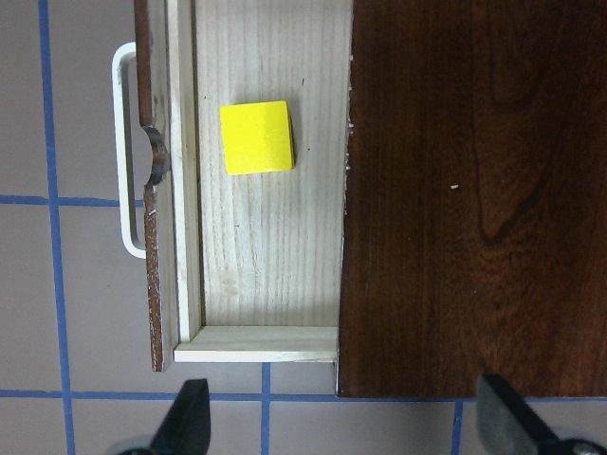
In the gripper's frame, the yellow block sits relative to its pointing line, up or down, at eleven centimetres up.
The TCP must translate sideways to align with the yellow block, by five centimetres to the left.
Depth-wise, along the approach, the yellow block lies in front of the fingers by seventeen centimetres.
